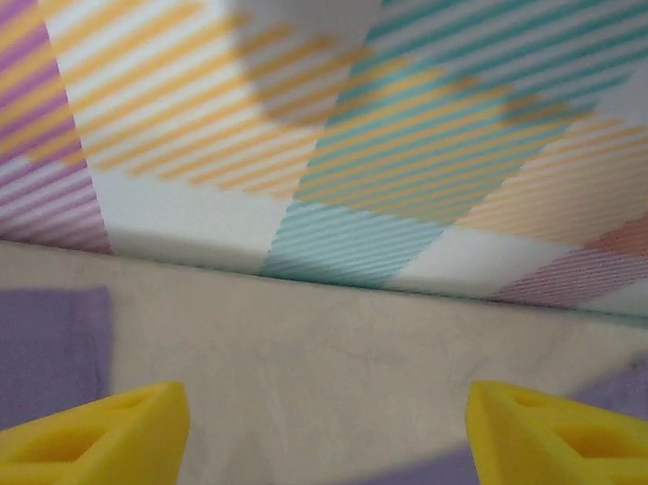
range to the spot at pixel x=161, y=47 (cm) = 12.1
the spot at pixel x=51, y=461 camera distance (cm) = 6.7
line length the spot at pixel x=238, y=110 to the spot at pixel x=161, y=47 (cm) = 3.1
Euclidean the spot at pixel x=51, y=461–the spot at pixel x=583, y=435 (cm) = 9.0
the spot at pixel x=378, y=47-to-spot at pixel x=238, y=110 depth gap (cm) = 2.2
